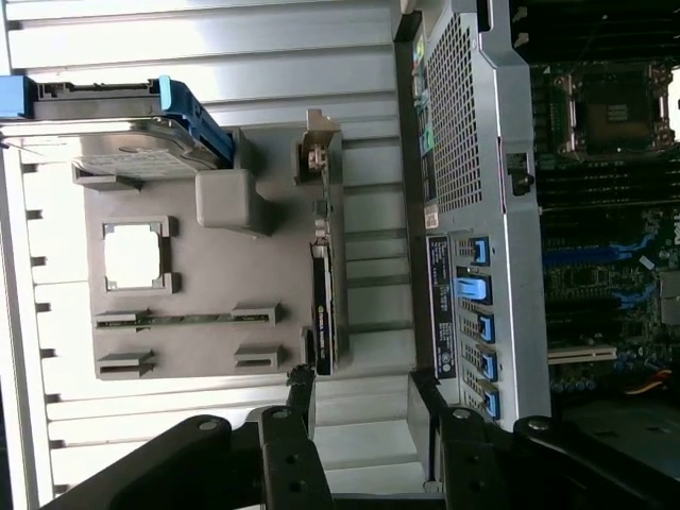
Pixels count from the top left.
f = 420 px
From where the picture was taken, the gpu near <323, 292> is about 0.281 meters away.
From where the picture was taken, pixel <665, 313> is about 0.344 meters away.
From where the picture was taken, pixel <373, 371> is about 0.365 meters away.
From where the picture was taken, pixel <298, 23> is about 0.355 meters away.
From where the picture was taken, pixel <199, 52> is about 0.356 meters away.
